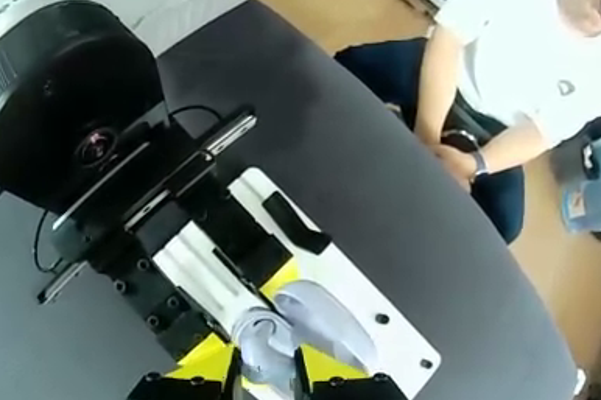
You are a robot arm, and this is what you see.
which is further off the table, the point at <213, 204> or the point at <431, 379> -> the point at <213, 204>
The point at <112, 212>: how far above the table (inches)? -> 7.1 inches
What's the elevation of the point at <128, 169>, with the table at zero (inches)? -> 7.1 inches
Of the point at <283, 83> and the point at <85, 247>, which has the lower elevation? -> the point at <283, 83>
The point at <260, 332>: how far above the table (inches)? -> 7.6 inches
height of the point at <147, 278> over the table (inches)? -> 6.9 inches
